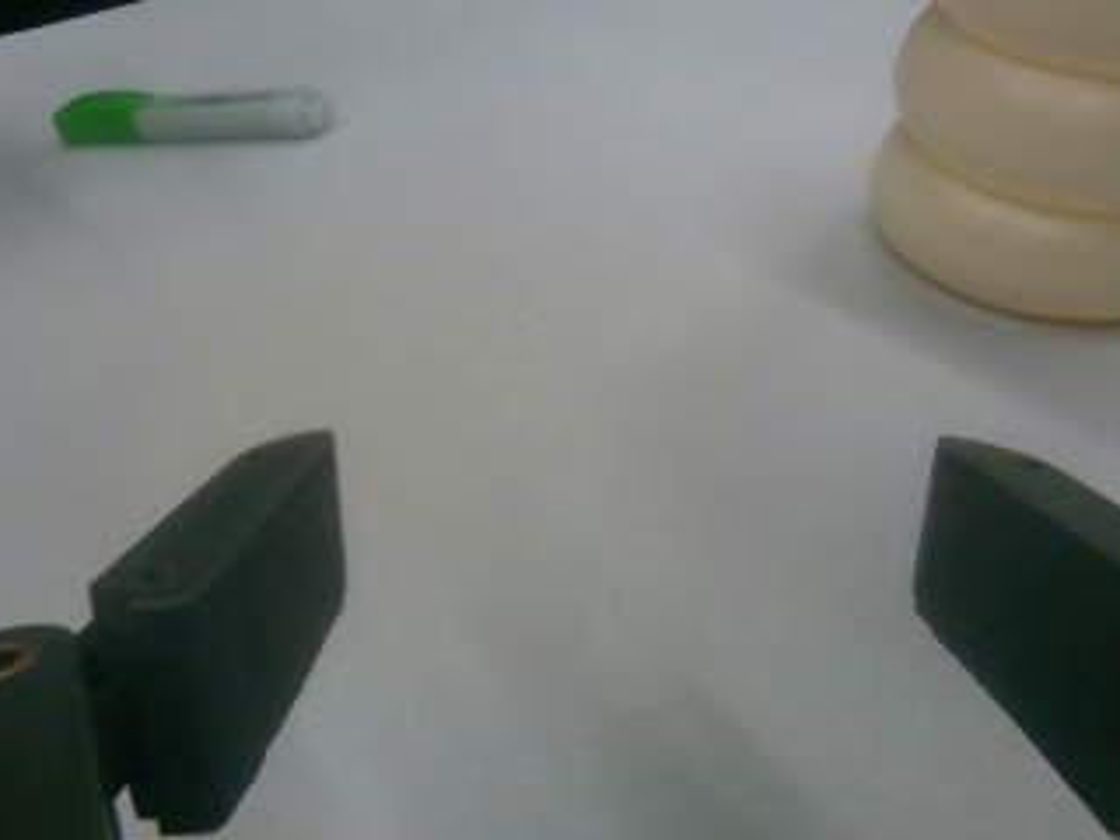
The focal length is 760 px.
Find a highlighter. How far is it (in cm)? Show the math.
Position in the image: (194, 117)
Opposite edges: (54, 120), (330, 114)
Size in pixels = √((330 − 54)² + (120 − 114)²) = 276 px
True size ≈ 12.2 cm
Distance from the camera = focal length × true size ÷ size in pixels = 760 × 12.2 ÷ 276 = 33.6 cm
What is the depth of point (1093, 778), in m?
0.072
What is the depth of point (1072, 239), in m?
0.193
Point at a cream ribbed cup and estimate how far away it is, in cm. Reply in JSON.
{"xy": [1086, 176], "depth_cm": 18.0}
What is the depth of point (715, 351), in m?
0.217
